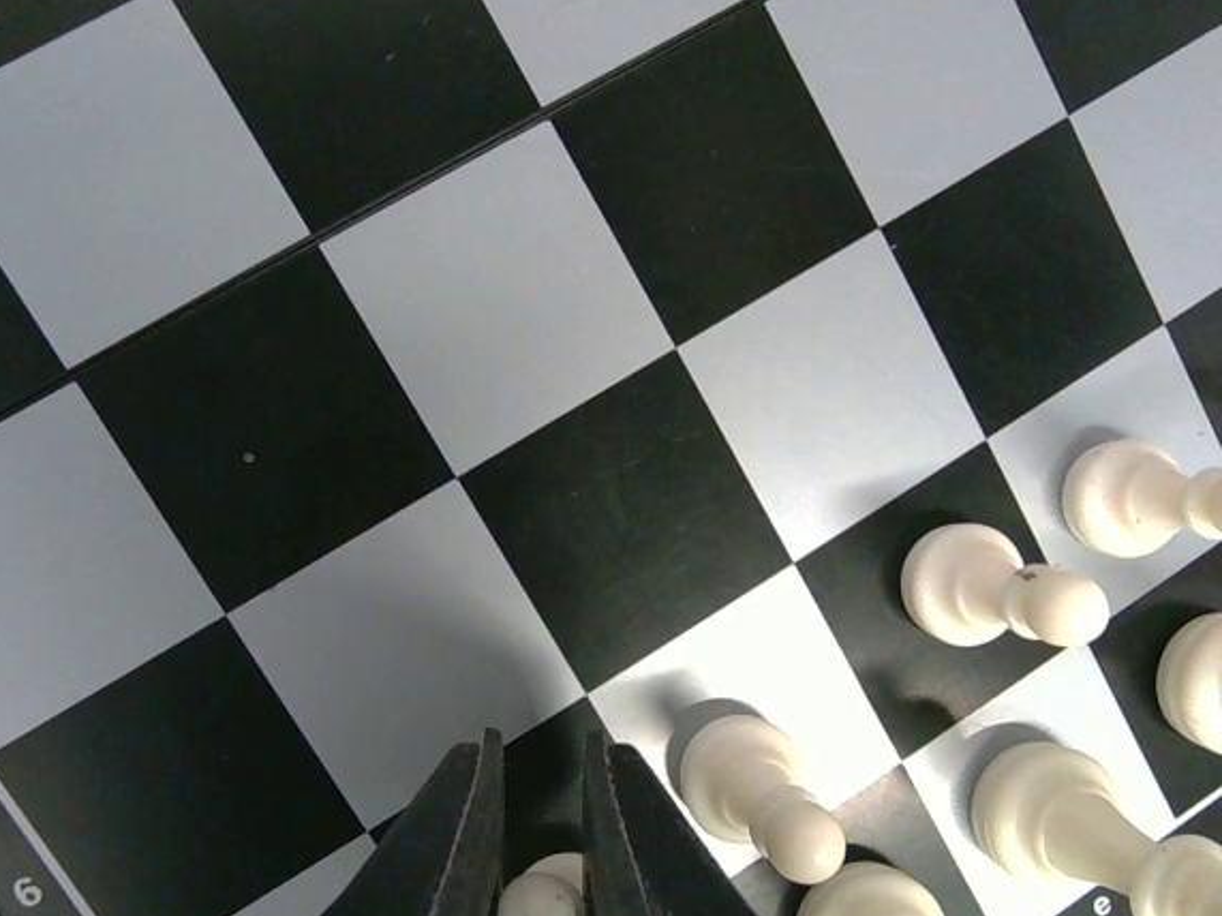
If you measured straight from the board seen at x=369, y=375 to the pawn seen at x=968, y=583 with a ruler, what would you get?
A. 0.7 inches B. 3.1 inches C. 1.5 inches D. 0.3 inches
B.
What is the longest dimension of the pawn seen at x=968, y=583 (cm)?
2.3 centimetres
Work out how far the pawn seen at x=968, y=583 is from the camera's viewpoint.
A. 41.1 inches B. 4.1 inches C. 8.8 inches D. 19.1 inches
B.
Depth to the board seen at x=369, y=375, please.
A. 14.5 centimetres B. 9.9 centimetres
B.
